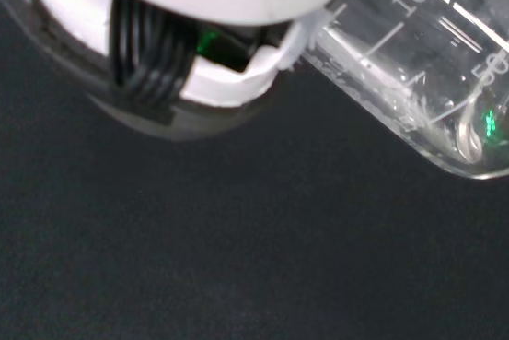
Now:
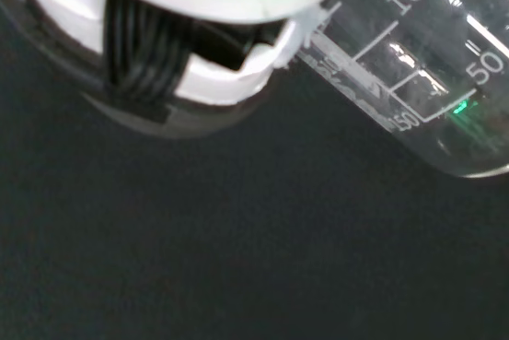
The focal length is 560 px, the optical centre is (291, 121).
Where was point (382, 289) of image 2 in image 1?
[447, 252]
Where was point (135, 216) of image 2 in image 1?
[184, 198]
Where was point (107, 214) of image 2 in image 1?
[157, 198]
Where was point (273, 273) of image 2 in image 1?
[326, 243]
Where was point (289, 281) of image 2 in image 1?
[344, 250]
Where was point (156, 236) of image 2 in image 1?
[206, 215]
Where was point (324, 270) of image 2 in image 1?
[380, 237]
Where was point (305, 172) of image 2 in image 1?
[349, 140]
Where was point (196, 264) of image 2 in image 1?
[247, 240]
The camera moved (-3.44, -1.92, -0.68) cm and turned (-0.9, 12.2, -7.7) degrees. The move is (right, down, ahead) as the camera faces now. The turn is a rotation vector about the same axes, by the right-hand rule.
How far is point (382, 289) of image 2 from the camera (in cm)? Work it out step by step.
In image 1: (447, 252)
Lens distortion: small
With the camera's turn undone = (447, 252) rotated by (0.9, -12.2, 7.7) degrees = (306, 250)
Parallax in x = 306 − 382 = -76 px
Pixels from centre = 306 − 291 = 15 px
Depth = (focal length × move right − pixels from centre × move ahead) / parallax = (560 × (-3.44) − 15 × (-0.68)) / (-76) = (-1926.4 − (-10.2)) / (-76) = -1916.2 / (-76) = 25.2 cm
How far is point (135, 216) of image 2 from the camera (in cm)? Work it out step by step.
In image 1: (184, 198)
Lens distortion: small
With the camera's turn undone = (184, 198) rotated by (0.9, -12.2, 7.7) degrees = (44, 170)
Parallax in x = 44 − 135 = -91 px
Pixels from centre = 44 − 291 = -247 px
Depth = (focal length × move right − pixels from centre × move ahead) / parallax = (560 × (-3.44) − (-247) × (-0.68)) / (-91) = (-1926.4 − 167.96) / (-91) = -2094.36 / (-91) = 23.0 cm
